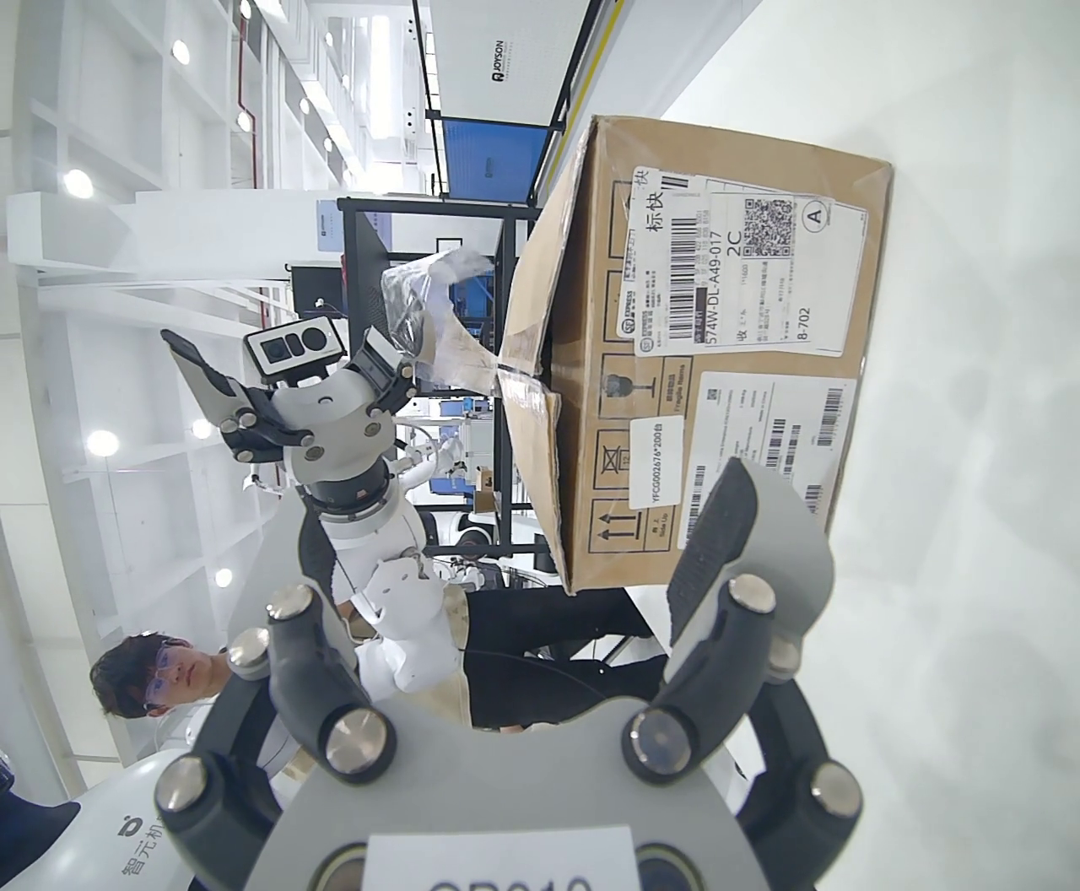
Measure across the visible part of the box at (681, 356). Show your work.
True size ≈ 23.8 cm
Edge pixels: (647, 583), (716, 130)
Apparent size = √((716 - 647)² + (583 - 130)²) = 458 px
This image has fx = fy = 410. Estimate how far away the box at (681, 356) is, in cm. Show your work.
Distance from the camera = focal length · true size / apparent size = 410 · 23.8 / 458 = 21.3 cm
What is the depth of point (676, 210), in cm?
18.8
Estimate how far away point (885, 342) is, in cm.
20.7
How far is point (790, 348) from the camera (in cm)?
21.3
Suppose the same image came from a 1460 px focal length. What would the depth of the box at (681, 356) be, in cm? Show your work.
Distance from the camera = focal length · true size / apparent size = 1460 · 23.8 / 458 = 75.9 cm
